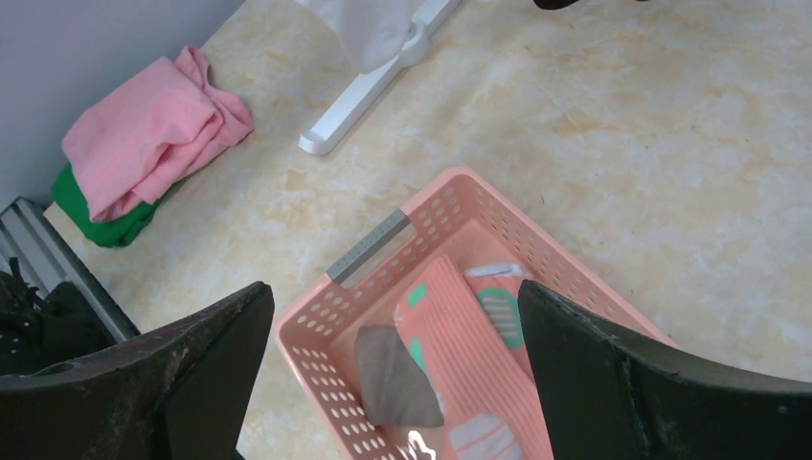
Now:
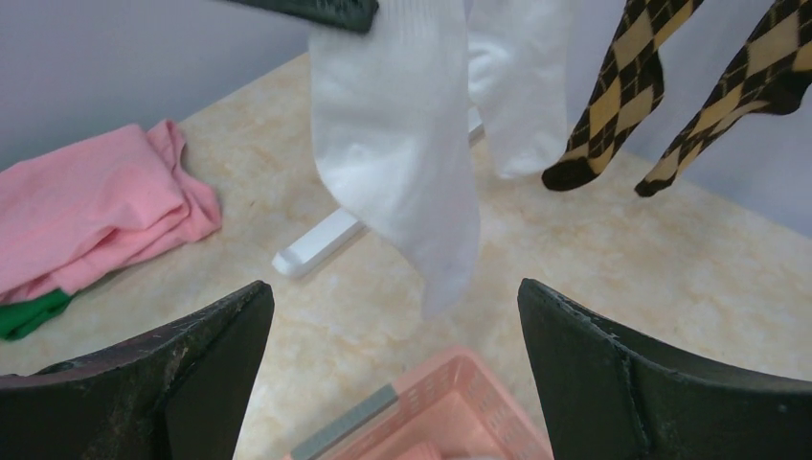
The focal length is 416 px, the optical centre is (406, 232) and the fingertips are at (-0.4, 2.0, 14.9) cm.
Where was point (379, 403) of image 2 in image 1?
[392, 225]
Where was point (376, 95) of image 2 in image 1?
out of view
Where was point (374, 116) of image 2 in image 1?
out of view
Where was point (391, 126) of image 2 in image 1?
out of view
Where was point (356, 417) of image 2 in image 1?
[374, 238]
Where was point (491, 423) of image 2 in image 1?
[505, 237]
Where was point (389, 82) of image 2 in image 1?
out of view
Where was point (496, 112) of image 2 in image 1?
out of view
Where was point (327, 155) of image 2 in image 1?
out of view
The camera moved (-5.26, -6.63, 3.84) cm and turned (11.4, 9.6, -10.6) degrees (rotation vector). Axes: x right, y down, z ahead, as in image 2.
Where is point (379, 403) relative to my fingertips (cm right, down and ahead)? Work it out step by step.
Same point in image 1: (392, 225)
Lens distortion: small
Without the rotation = (392, 225) rotated by (-11.4, -9.6, 10.6) degrees = (314, 300)
Parallax in y = 300 - 403 = -103 px
Pixels from centre = 300 - 232 = 68 px
Depth = (focal length × move down - pixels from centre × move ahead) / parallax = (416 × (-6.63) - 68 × 3.84) / (-103) = (-2758.08 - 261.12) / (-103) = -3019.2 / (-103) = 29.3 cm
Right of the camera = (x - centre x) × depth / focal length = (379 - 406) × 29.3 / 416 = -1.9 cm
Down from the camera = (y - centre y) × depth / focal length = (403 - 232) × 29.3 / 416 = 12.0 cm
Offset = (right, down, depth) - fingertips = (-1.9, 12.0, 29.3) - (-0.4, 2.0, 14.9) = (-1.5, 10.0, 14.4) cm
If I closed now, would that point be between the fingertips? no
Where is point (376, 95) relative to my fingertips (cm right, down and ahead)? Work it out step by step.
Same point in image 1: out of view, so can't triangulate
Estimated depth ≈ 15.6 cm
Right of the camera = (x - centre x) × depth / focal length = (376 - 406) × 15.6 / 416 = -1.1 cm
Down from the camera = (y - centre y) × depth / focal length = (95 - 232) × 15.6 / 416 = -5.1 cm
Offset = (right, down, depth) - fingertips = (-1.1, -5.1, 15.6) - (-0.4, 2.0, 14.9) = (-0.7, -7.1, 0.7) cm
If I closed now, would that point be between the fingertips? no
